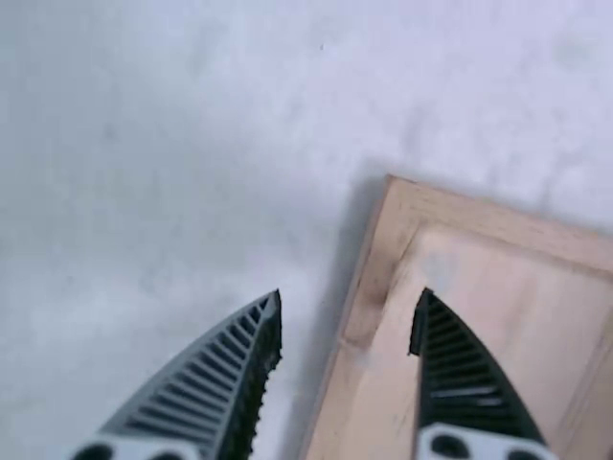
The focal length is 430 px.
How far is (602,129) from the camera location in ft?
0.422

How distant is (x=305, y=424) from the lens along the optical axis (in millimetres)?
145

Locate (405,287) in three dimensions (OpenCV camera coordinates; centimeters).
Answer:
(3.1, 1.7, 13.5)

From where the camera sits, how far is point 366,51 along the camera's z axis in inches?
4.76

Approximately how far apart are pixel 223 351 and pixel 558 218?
10.7cm

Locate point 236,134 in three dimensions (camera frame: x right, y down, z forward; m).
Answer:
(-0.020, -0.028, 0.124)

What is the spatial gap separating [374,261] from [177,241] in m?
0.058

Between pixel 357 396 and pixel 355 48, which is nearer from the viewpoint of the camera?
pixel 355 48

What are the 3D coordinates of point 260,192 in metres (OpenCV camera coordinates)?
(-0.014, -0.012, 0.128)

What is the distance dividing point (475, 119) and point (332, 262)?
0.059 meters

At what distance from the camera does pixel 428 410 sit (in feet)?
0.270

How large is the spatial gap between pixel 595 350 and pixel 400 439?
0.070 m

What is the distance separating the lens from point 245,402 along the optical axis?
0.090 metres

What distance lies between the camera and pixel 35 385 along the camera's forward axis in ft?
0.450

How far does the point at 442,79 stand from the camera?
0.123m

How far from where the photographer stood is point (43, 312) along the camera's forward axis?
0.434ft

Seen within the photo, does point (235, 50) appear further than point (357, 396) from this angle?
No

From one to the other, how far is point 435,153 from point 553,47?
0.143 ft

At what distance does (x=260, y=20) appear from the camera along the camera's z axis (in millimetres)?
118

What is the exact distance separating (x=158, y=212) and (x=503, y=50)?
109mm
